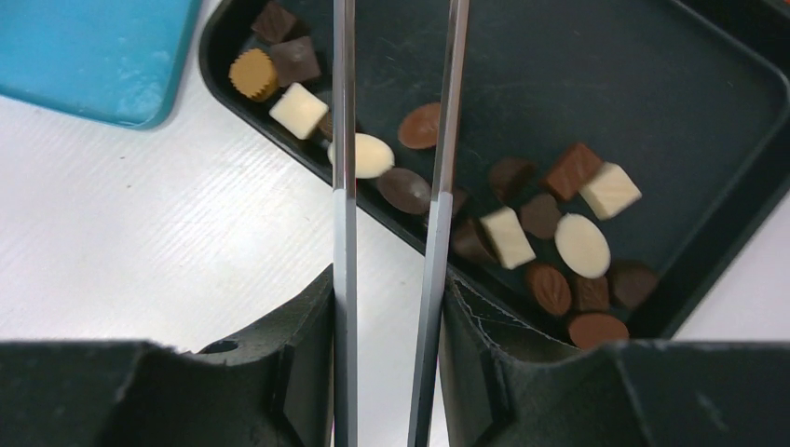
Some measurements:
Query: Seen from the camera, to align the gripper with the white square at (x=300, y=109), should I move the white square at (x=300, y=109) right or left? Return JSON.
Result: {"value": "right"}
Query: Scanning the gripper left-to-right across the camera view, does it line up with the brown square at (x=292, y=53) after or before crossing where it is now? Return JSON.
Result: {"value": "before"}
